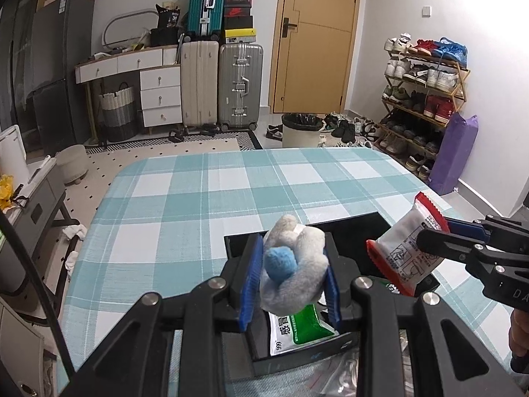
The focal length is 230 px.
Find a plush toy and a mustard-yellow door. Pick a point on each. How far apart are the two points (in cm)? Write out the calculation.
Plush toy: pixel (292, 264), depth ≈ 8.8 cm
Mustard-yellow door: pixel (318, 27), depth ≈ 198.7 cm
Gap across the image ≈ 167.2 cm
Depth gap = 198.7 - 8.8 = 189.9 cm
Total distance = √(gap across the image² + depth gap²) = √(167.2² + 189.9²) = 253.0 cm
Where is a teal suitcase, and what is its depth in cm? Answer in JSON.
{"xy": [205, 3], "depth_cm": 122.8}
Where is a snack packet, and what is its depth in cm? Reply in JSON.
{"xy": [407, 250], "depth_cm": 15.3}
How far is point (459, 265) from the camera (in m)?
0.271
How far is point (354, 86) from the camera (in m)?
2.447
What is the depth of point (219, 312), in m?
0.065
